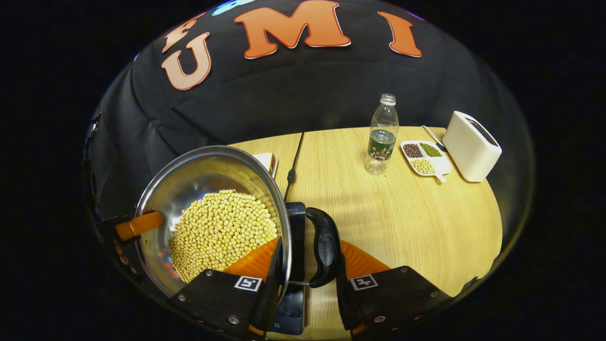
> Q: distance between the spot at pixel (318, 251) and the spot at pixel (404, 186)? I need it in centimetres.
Straight line: 36.7 centimetres.
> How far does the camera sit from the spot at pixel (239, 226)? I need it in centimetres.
That's 19.0 centimetres.
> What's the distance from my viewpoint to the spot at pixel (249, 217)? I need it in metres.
I'd estimate 0.196 metres.
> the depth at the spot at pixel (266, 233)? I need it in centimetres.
I'd estimate 17.7 centimetres.
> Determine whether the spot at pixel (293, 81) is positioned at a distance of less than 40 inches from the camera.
Yep
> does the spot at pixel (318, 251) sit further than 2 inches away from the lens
Yep
